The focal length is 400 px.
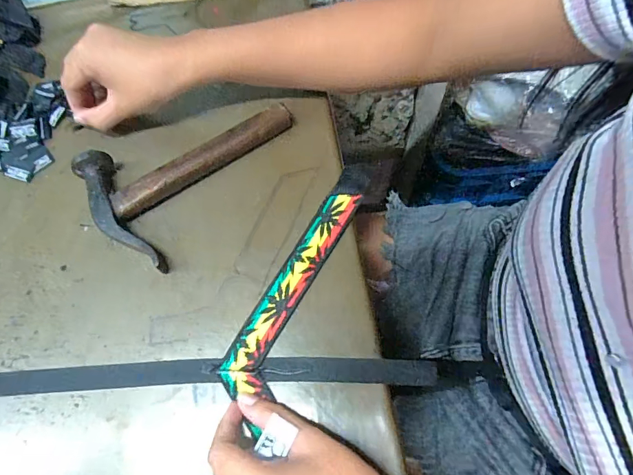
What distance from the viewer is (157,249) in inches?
12.71

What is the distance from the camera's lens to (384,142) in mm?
840

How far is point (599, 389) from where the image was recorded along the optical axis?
0.679 ft

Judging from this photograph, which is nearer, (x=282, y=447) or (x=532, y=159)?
(x=282, y=447)

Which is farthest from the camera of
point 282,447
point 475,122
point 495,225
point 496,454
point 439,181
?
point 439,181

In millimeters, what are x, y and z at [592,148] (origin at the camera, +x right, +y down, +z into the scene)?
(145, -47, 222)

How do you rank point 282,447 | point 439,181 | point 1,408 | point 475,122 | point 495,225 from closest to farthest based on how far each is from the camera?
point 282,447 → point 1,408 → point 495,225 → point 475,122 → point 439,181

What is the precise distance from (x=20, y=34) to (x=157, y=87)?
0.217m

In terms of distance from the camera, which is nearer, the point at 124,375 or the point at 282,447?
the point at 282,447

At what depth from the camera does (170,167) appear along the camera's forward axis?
0.331 metres

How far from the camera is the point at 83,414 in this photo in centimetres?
27.5

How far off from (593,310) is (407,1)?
253 millimetres

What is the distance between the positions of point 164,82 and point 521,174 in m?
0.733

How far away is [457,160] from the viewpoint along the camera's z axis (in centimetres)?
82.7

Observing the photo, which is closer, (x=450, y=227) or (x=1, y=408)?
(x=1, y=408)

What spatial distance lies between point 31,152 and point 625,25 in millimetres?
446

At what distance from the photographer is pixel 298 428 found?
24.1 cm

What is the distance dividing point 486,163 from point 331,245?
0.612m

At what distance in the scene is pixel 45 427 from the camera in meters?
0.271

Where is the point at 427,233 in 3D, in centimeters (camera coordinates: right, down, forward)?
(13.0, -0.4, 48.3)

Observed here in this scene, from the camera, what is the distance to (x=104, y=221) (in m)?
0.308

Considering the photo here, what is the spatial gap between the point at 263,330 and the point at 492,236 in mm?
279

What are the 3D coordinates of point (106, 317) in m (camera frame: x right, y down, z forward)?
(-0.163, 0.062, 0.302)
